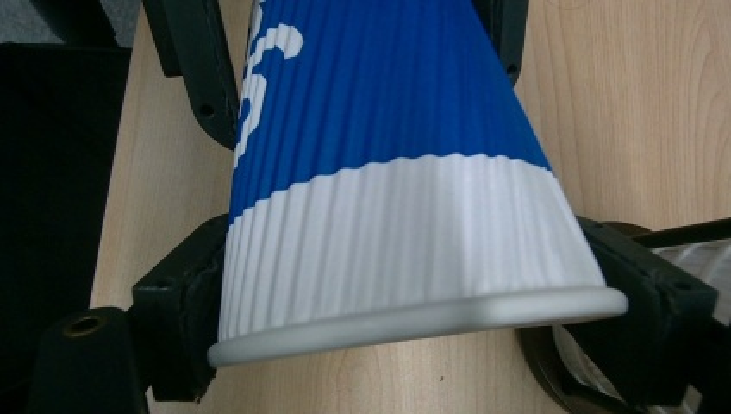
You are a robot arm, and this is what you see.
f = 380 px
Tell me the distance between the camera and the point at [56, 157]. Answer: 8.3 inches
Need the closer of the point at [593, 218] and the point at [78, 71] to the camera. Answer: the point at [593, 218]
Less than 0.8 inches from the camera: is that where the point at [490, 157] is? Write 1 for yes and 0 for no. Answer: 0
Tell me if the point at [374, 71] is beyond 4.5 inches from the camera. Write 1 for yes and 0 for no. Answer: 0
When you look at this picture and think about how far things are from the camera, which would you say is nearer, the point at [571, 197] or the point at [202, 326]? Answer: the point at [202, 326]
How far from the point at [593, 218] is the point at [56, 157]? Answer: 12.2 inches
